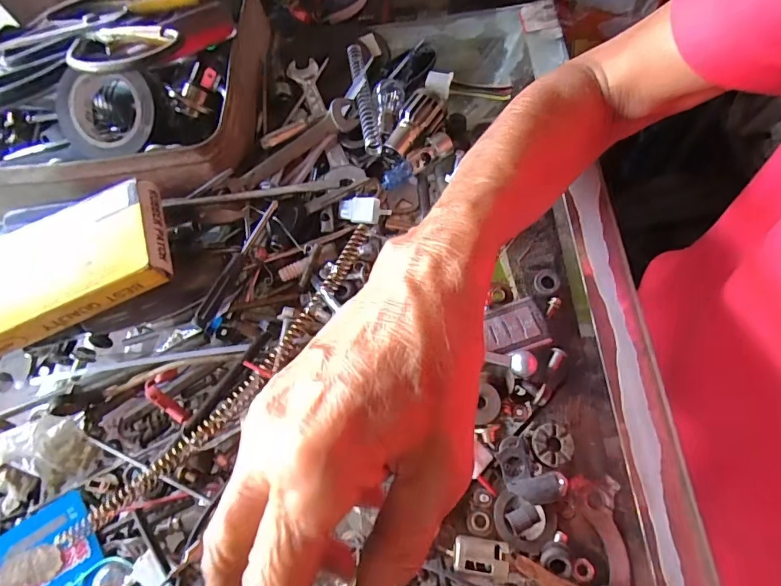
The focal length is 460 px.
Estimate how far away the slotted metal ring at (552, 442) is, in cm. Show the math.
Edges: (552, 421), (552, 468)
Real span ≈ 2.6 cm
Span in pixels = 468 - 421 = 47 px
Depth = focal length · real span / span in pixels = 460 · 2.6 / 47 = 25.4 cm
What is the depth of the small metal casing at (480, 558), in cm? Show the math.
Edges: (451, 554), (509, 565)
Real span ≈ 2.9 cm
Span in pixels = √((509 - 451)² + (565 - 554)²) = 59 px
Depth = focal length · real span / span in pixels = 460 · 2.9 / 59 = 22.6 cm
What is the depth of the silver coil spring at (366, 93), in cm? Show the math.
Edges: (354, 44), (375, 155)
Real span ≈ 8.8 cm
Span in pixels = √((375 - 354)² + (155 - 44)²) = 113 px
Depth = focal length · real span / span in pixels = 460 · 8.8 / 113 = 35.8 cm
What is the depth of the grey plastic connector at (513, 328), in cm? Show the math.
Edges: (484, 341), (546, 319)
Real span ≈ 3.9 cm
Span in pixels = √((546 - 484)² + (341 - 319)²) = 66 px
Depth = focal length · real span / span in pixels = 460 · 3.9 / 66 = 27.2 cm
